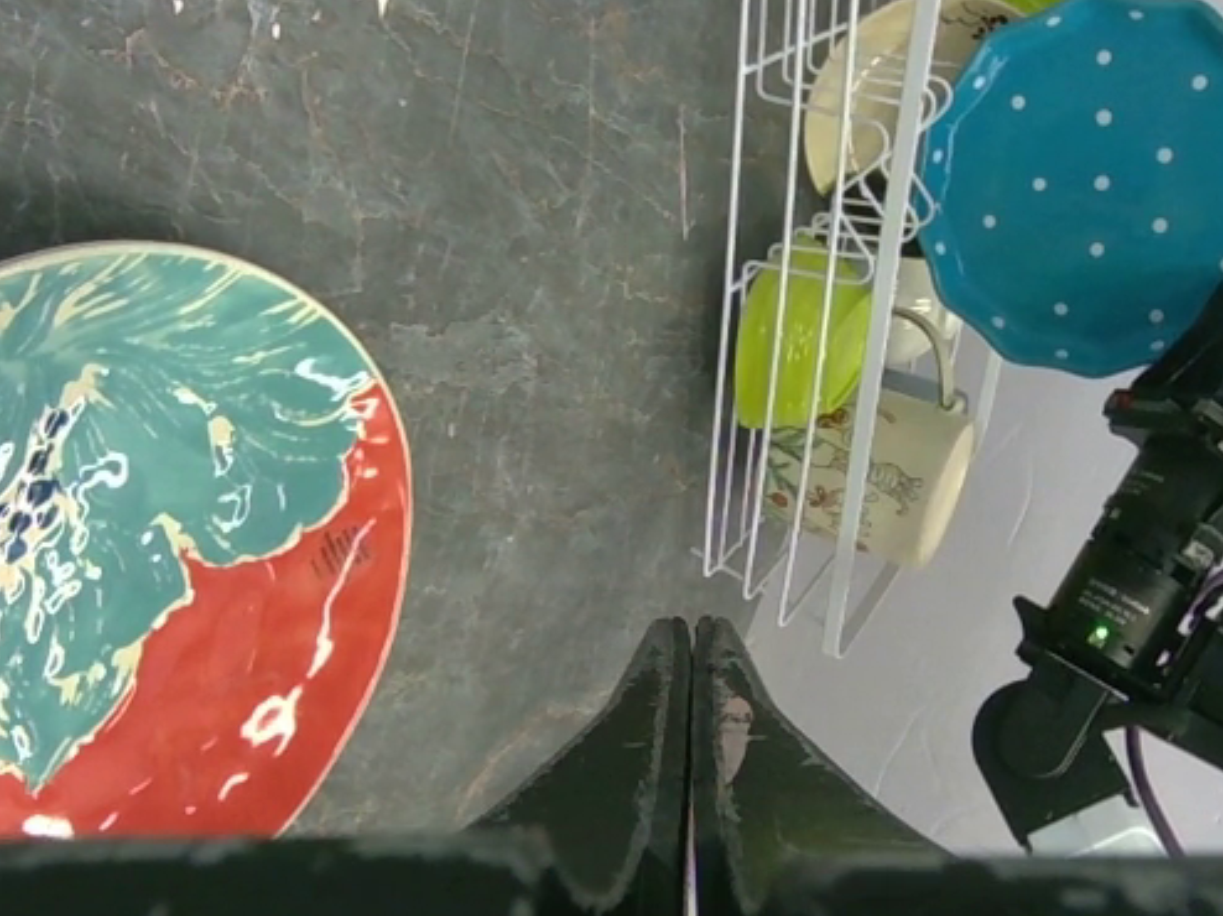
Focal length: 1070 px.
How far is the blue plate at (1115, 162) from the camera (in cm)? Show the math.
True size ≈ 18.0 cm
Edge pixels: (1031, 17), (1183, 332)
Apparent size = √((1183 − 1031)² + (332 − 17)²) = 350 px
Depth = focal length × true size ÷ apparent size = 1070 × 18.0 ÷ 350 = 55.0 cm
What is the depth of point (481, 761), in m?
0.527
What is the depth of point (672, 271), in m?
0.544
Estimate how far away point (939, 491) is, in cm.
63.4
